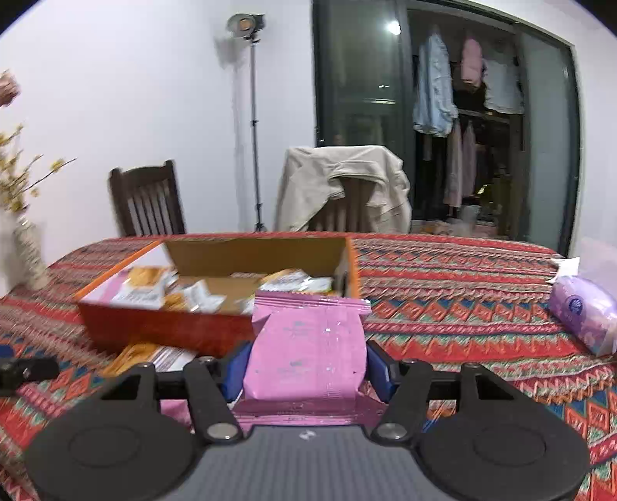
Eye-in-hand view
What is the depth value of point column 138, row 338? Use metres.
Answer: 0.256 m
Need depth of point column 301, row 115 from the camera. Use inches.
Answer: 70.5 in
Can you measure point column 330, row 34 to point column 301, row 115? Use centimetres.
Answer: 71.8 cm
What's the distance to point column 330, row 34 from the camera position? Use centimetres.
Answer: 166.1 cm
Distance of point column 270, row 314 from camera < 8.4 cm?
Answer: no
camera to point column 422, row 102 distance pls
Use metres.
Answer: 2.198 m
